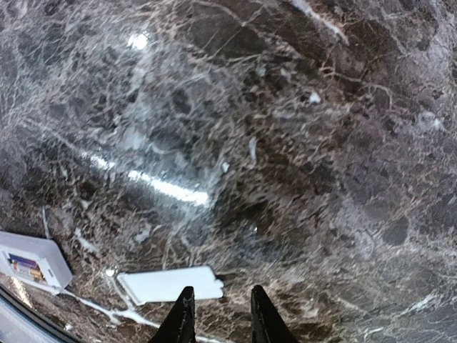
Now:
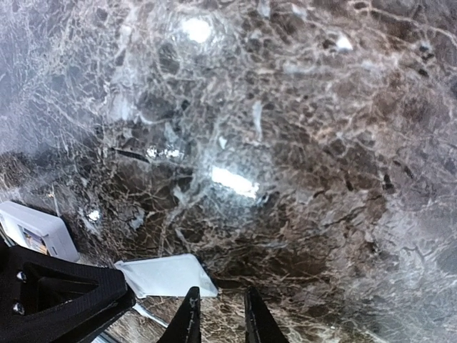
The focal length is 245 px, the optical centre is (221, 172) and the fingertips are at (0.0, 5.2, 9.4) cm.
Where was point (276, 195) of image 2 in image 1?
[265, 202]
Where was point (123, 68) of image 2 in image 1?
[135, 105]
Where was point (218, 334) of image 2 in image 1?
[215, 325]
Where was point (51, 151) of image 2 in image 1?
[44, 176]
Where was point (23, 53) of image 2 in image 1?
[9, 77]
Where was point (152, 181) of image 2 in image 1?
[160, 200]
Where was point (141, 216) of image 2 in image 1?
[148, 230]
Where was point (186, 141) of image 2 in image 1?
[195, 167]
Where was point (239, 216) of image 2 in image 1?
[237, 220]
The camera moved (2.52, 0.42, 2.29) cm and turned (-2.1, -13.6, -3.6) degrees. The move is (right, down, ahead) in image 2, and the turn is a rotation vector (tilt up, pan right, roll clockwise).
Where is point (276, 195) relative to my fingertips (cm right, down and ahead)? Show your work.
Same point in image 1: (265, 202)
Lens distortion: small
Corrected for the turn = (265, 202) rotated by (2.1, 13.6, 3.6) degrees = (327, 200)
Parallax in x = 327 − 276 = 51 px
Pixels from centre = 327 − 221 = 106 px
Depth = (focal length × move right − pixels from centre × move ahead) ÷ parallax = (245 × 2.52 − 106 × 2.29) ÷ 51 = (617.4 − 242.74) ÷ 51 = 374.66 ÷ 51 = 7.3 cm
Right of the camera = (x − centre x) × depth ÷ focal length = (276 − 221) × 7.3 ÷ 245 = 1.6 cm
Down from the camera = (y − centre y) × depth ÷ focal length = (195 − 172) × 7.3 ÷ 245 = 0.7 cm
Offset = (right, down, depth) − fingertips = (1.6, 0.7, 7.3) − (0.0, 5.2, 9.4) = (1.6, -4.5, -2.1) cm
Would closing now pinch that exact spot? no
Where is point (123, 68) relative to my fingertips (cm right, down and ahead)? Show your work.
Same point in image 1: (135, 105)
Lens distortion: too large to triangulate
Estimated depth ≈ 7.9 cm
Right of the camera ≈ -3.6 cm
Down from the camera ≈ -3.8 cm
Offset = (right, down, depth) − fingertips = (-3.6, -3.8, 7.9) − (0.0, 5.2, 9.4) = (-3.6, -9.0, -1.5) cm
Would closing now pinch that exact spot? no
